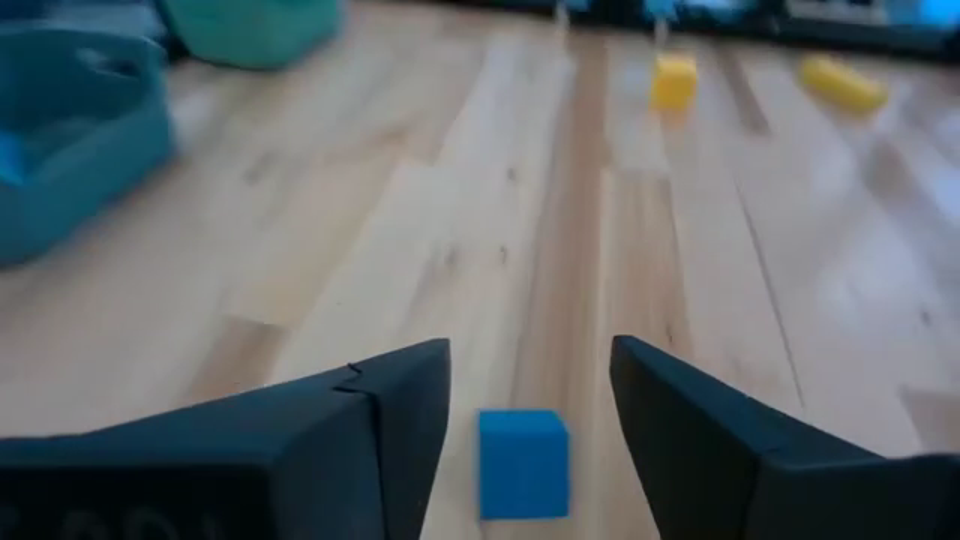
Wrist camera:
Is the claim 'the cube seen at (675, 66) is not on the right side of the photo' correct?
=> No.
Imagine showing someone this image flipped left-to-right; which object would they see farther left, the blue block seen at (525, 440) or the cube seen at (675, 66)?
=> The cube.
